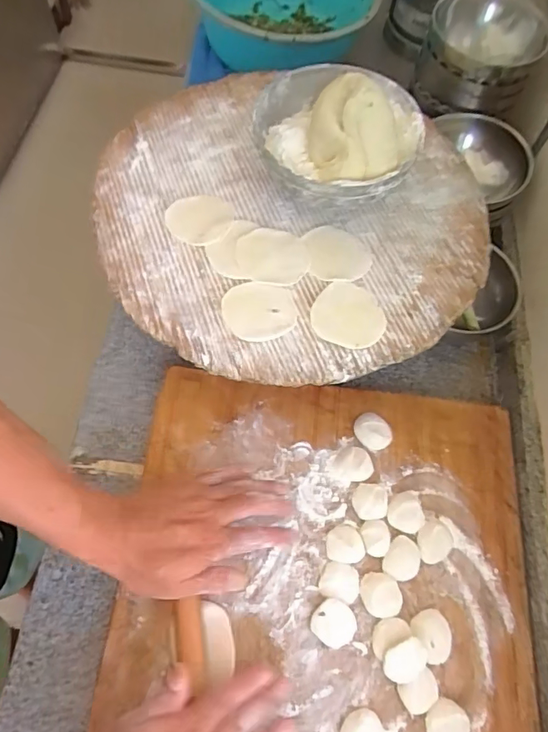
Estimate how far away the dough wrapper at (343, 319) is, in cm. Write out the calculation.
Edges: (310, 318), (386, 318)
Real span ≈ 7.5 cm
Apparent span = 386 - 310 = 76 px
Focal length ≈ 490 px
Distance from the camera = focal length · real span / apparent span = 490 · 7.5 / 76 = 48.4 cm
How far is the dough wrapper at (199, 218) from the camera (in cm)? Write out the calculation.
Edges: (164, 218), (235, 218)
Real span ≈ 7.6 cm
Apparent span = 235 - 164 = 71 px
Distance from the camera = focal length · real span / apparent span = 490 · 7.6 / 71 = 52.5 cm
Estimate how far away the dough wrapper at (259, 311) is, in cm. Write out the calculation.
Edges: (221, 311), (298, 312)
Real span ≈ 7.5 cm
Apparent span = √((298 - 221)² + (312 - 311)²) = 77 px
Distance from the camera = focal length · real span / apparent span = 490 · 7.5 / 77 = 47.7 cm
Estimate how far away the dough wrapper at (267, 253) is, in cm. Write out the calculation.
Edges: (235, 257), (307, 257)
Real span ≈ 7.2 cm
Apparent span = 307 - 235 = 72 px
Distance from the camera = focal length · real span / apparent span = 490 · 7.2 / 72 = 49.0 cm
